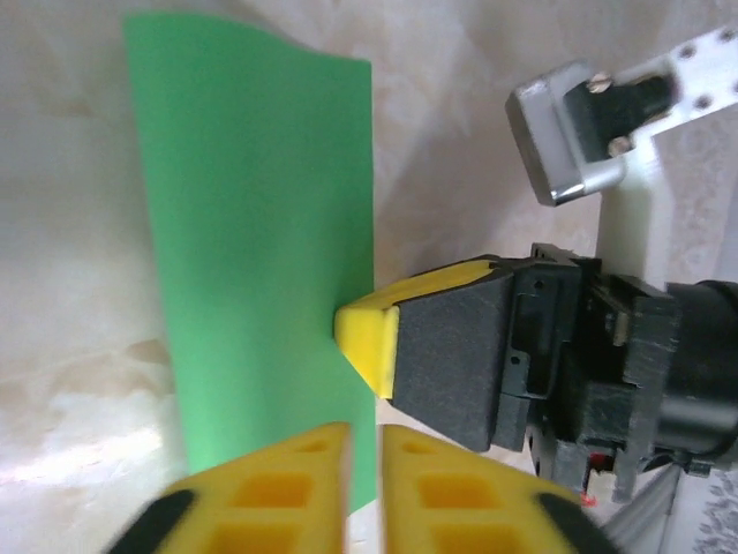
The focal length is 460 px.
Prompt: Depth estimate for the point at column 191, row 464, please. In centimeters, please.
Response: roughly 15.4 centimeters

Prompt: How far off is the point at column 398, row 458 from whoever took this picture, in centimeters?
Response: roughly 7.4 centimeters

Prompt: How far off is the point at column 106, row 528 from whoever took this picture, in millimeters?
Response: roughly 141 millimeters

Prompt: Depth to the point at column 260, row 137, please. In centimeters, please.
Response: roughly 14.3 centimeters

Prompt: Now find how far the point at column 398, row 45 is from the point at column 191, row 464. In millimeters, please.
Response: roughly 169 millimeters

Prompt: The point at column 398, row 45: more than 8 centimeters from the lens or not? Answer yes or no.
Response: yes

